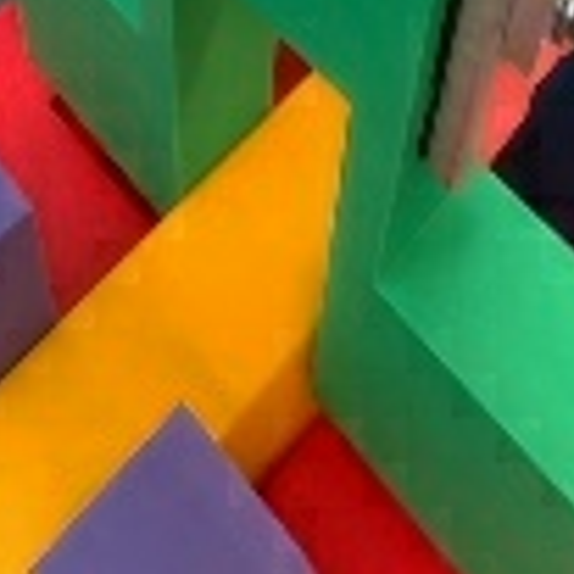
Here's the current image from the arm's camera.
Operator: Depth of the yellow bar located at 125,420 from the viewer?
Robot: around 16.7 centimeters
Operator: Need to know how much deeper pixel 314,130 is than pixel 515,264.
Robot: around 4.0 centimeters
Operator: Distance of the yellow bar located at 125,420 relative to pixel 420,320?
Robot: around 5.7 centimeters
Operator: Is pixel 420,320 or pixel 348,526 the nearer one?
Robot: pixel 420,320
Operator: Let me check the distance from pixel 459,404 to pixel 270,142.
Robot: around 6.9 centimeters
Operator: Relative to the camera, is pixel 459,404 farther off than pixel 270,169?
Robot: no
